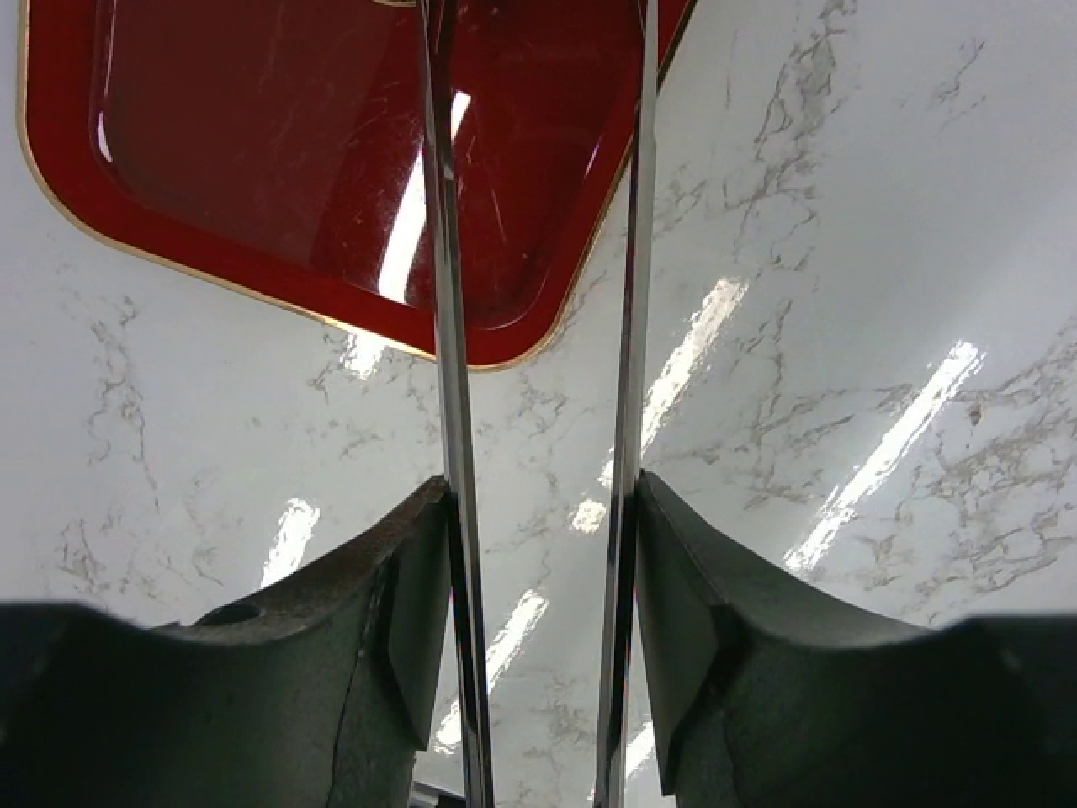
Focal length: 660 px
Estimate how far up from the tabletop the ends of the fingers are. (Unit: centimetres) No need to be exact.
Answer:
10 cm
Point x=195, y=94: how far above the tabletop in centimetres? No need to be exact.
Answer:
0 cm
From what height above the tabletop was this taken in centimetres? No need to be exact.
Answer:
22 cm
